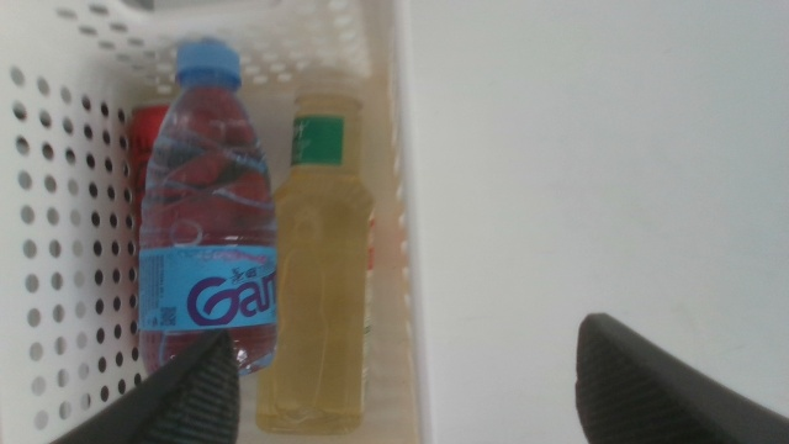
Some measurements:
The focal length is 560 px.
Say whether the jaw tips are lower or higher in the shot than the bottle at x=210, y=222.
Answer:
Lower
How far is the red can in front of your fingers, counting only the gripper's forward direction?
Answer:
22.6 centimetres
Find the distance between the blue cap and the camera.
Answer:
28.5 centimetres
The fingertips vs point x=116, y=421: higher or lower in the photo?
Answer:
Higher
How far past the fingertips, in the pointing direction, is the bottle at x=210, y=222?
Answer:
13.7 centimetres
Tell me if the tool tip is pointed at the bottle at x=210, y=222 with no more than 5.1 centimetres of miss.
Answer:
No
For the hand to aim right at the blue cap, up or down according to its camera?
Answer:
Up
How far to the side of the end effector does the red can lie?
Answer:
Left 14.7 centimetres
